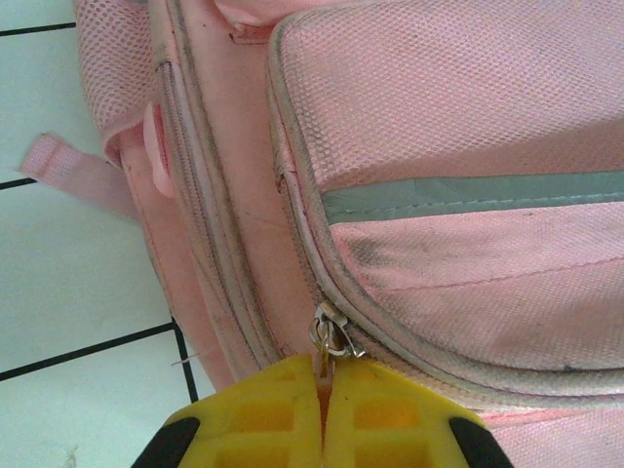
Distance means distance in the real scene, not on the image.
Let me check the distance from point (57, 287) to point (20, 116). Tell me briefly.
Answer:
About 0.105 meters.
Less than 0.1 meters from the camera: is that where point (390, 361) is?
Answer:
yes
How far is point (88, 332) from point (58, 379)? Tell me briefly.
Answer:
Around 0.025 meters.
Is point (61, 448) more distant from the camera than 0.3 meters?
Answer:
no
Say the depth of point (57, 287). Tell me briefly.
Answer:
Point (57, 287) sits about 0.200 meters away.
